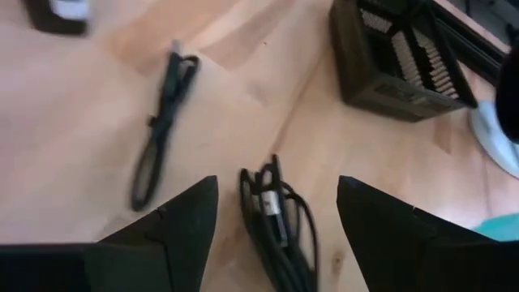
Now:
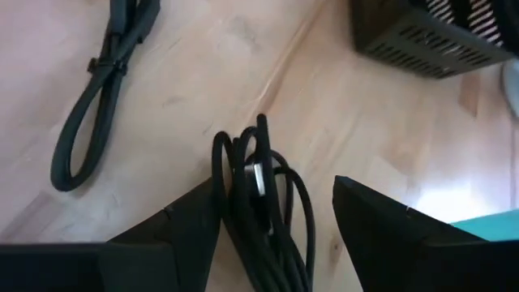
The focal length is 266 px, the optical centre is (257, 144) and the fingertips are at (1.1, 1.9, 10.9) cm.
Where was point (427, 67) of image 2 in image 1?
[402, 113]
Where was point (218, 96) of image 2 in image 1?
[239, 141]
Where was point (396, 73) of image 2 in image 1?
[378, 118]
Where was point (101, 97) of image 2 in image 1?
[157, 145]
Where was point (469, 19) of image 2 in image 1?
[431, 75]
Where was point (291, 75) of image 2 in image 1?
[294, 124]
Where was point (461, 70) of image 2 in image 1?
[430, 116]
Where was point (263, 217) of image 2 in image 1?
[279, 231]
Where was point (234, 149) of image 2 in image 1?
[253, 180]
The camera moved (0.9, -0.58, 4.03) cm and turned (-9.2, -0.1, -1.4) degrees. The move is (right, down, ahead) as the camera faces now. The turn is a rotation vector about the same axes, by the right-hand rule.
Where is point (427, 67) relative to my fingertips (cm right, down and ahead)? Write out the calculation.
In image 1: (402, 113)
Lens distortion: small
Corrected for the turn = (402, 113) rotated by (9.2, 0.1, 1.4) degrees = (408, 72)
Shift in x = 408 - 427 = -19 px
Pixels from centre = 408 - 257 = 151 px
Depth = (focal length * move right - pixels from centre * move ahead) / shift = (266 * 0.9 - 151 * 4.03) / (-19) = (239.4 - 608.53) / (-19) = -369.13 / (-19) = 19.4 cm
Right of the camera ~ 12.6 cm
Down from the camera ~ -5.7 cm
From the fingertips = (right, down, depth) - fingertips = (12.6, -5.7, 19.4) - (1.1, 1.9, 10.9) = (11.5, -7.6, 8.5) cm
If I closed now, would that point be between the fingertips? no
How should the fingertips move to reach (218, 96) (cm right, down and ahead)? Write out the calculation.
In image 1: (239, 141)
Lens distortion: small
Corrected for the turn = (239, 141) rotated by (9.2, 0.1, 1.4) degrees = (240, 97)
Shift in x = 240 - 218 = 22 px
Pixels from centre = 240 - 257 = -17 px
Depth = (focal length * move right - pixels from centre * move ahead) / shift = (266 * 0.9 - (-17) * 4.03) / 22 = (239.4 - (-68.51)) / 22 = 307.91 / 22 = 14.0 cm
Right of the camera = (x - centre x) * depth / focal length = (218 - 257) * 14.0 / 266 = -2.1 cm
Down from the camera = (y - centre y) * depth / focal length = (96 - 144) * 14.0 / 266 = -2.5 cm
From the fingertips = (right, down, depth) - fingertips = (-2.1, -2.5, 14.0) - (1.1, 1.9, 10.9) = (-3.2, -4.4, 3.1) cm
If I closed now, would that point be between the fingertips? no
